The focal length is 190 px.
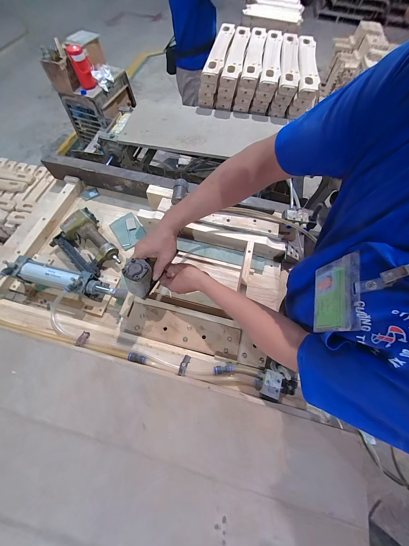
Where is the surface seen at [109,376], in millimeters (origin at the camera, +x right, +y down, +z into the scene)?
(-178, 192, 361)

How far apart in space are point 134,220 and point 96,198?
19.0cm

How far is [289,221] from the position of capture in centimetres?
60.0

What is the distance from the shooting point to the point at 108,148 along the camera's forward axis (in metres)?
0.761

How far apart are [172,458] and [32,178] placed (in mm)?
1670

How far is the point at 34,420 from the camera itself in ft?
1.090

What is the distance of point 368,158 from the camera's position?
24.4cm

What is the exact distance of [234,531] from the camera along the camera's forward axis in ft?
0.937

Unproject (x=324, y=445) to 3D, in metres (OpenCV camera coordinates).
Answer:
(0.198, 0.285, 0.323)

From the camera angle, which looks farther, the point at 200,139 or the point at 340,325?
the point at 200,139

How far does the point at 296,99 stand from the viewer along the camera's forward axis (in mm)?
740

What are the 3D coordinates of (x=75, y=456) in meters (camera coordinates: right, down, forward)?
(-0.208, 0.294, 0.312)

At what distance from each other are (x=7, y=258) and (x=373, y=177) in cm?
91.9

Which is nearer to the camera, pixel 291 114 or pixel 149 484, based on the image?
pixel 149 484

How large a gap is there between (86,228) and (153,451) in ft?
2.045

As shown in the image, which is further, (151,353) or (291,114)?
(291,114)

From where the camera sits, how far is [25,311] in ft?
1.571

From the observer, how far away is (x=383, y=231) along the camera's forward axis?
0.705ft

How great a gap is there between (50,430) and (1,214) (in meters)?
1.316

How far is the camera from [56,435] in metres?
0.323

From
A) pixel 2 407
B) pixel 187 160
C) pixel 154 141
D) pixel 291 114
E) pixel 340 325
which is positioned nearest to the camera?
pixel 340 325

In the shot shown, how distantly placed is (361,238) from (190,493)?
0.443m

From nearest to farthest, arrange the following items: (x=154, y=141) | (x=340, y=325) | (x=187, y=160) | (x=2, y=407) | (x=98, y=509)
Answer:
(x=340, y=325)
(x=98, y=509)
(x=2, y=407)
(x=154, y=141)
(x=187, y=160)
